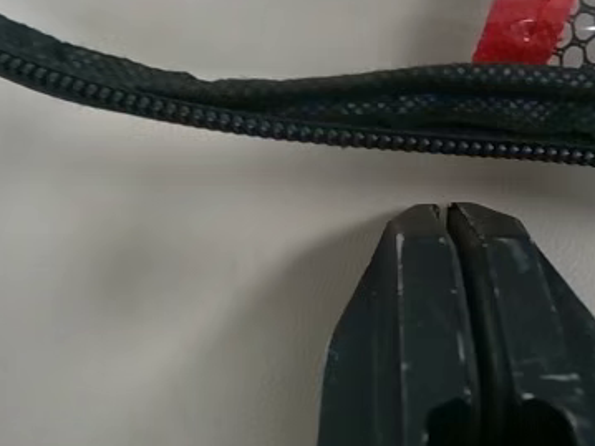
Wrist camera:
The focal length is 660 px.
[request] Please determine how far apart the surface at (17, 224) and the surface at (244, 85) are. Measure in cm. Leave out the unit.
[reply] 4.8
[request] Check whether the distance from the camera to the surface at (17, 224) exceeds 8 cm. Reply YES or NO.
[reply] YES
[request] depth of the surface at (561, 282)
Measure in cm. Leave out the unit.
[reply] 7.2
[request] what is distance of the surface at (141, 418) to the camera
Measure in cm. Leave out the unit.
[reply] 10.0
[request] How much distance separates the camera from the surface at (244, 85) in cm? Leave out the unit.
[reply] 8.6
